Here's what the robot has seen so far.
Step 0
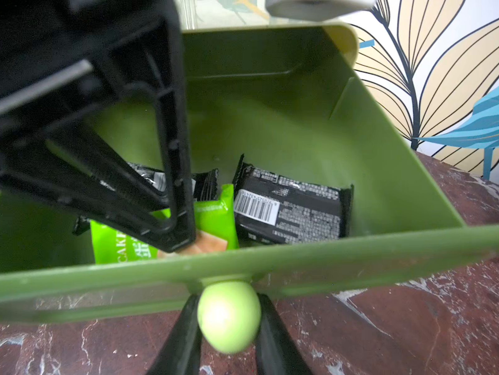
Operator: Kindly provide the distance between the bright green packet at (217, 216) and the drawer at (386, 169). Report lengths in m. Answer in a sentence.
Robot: The bright green packet at (217, 216) and the drawer at (386, 169) are 0.102 m apart.
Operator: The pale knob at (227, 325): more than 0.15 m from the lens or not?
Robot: no
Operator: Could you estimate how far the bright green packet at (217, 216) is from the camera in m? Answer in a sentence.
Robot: The bright green packet at (217, 216) appears at a camera distance of 0.103 m.
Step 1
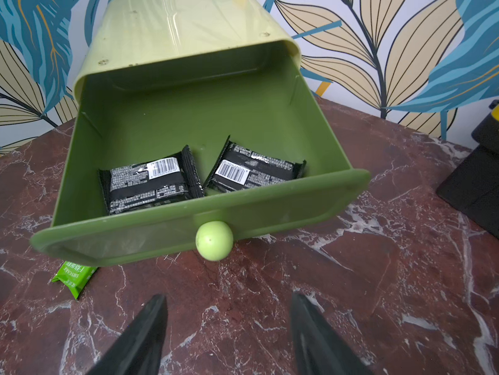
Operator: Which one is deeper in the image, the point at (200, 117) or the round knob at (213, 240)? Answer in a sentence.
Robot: Seen from the camera, of the round knob at (213, 240) and the point at (200, 117) the further one is the point at (200, 117).
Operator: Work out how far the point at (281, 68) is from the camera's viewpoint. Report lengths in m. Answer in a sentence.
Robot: From where the picture was taken, the point at (281, 68) is about 0.224 m away.
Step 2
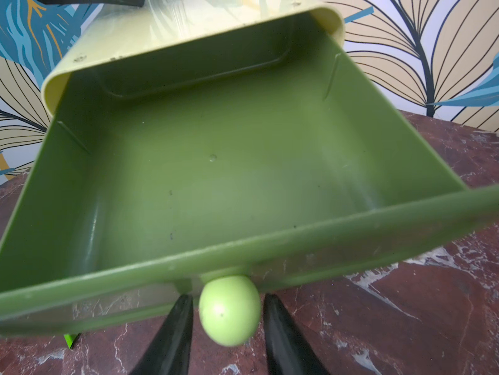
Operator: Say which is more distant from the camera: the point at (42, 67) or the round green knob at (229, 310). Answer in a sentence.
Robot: Of the point at (42, 67) and the round green knob at (229, 310), the camera is farther from the point at (42, 67).
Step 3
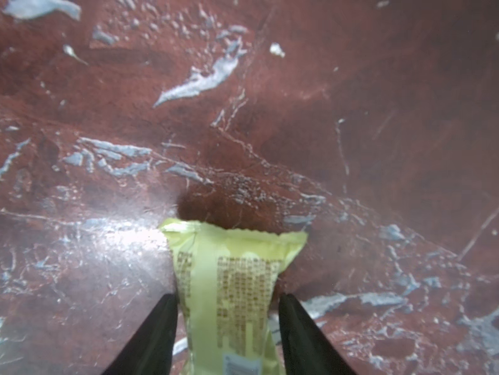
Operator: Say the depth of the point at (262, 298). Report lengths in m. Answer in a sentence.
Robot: Looking through the camera, the point at (262, 298) is about 0.078 m away.
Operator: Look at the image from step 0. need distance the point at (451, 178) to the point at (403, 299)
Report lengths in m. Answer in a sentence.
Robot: The estimated distance from the point at (403, 299) to the point at (451, 178) is 0.253 m.
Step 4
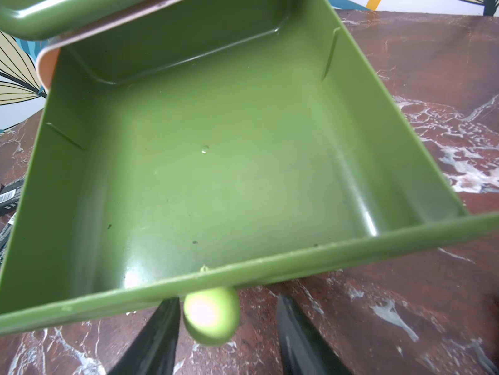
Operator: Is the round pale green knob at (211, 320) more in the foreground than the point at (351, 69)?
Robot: yes
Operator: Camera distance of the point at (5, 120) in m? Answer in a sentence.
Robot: Along the camera's viewing axis, the point at (5, 120) is 0.419 m out.
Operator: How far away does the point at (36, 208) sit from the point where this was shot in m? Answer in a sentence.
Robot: The range from the camera to the point at (36, 208) is 0.107 m.
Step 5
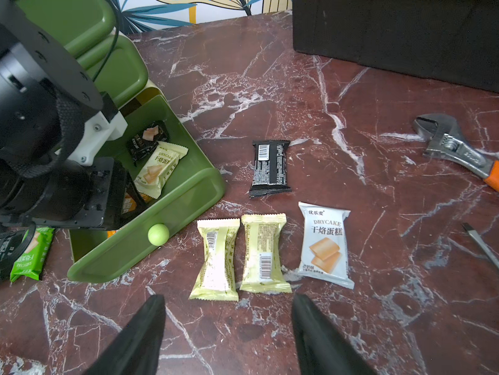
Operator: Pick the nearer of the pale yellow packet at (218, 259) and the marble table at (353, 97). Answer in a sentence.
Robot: Between the pale yellow packet at (218, 259) and the marble table at (353, 97), the lens is nearest to the pale yellow packet.
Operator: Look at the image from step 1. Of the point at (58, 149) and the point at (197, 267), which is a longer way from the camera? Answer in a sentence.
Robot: Between the point at (58, 149) and the point at (197, 267), the object deeper in the scene is the point at (58, 149).
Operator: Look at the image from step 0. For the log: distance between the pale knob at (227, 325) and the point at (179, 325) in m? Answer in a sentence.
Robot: The estimated distance from the point at (179, 325) to the pale knob at (227, 325) is 0.020 m.
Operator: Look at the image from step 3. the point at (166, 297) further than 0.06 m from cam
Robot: yes
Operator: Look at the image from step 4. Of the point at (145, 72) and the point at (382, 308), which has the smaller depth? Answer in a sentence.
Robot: Of the two, the point at (145, 72) and the point at (382, 308), the one nearest the camera is the point at (382, 308).
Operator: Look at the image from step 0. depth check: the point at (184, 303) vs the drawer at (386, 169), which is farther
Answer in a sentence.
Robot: Between the point at (184, 303) and the drawer at (386, 169), the object deeper in the scene is the drawer at (386, 169).
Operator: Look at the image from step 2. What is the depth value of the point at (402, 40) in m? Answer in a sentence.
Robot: The camera sees the point at (402, 40) at a depth of 0.388 m.
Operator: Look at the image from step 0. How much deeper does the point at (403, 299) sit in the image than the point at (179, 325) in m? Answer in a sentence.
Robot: The camera's distance to the point at (403, 299) is greater than its distance to the point at (179, 325) by 0.184 m.
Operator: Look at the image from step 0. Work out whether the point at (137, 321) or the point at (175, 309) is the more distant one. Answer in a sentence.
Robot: Comparing the point at (137, 321) with the point at (175, 309), the object at greater depth is the point at (137, 321).
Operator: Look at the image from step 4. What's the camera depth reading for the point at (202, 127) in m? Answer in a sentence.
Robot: The range from the camera to the point at (202, 127) is 0.157 m.
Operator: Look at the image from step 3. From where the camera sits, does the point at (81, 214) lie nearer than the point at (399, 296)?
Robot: yes
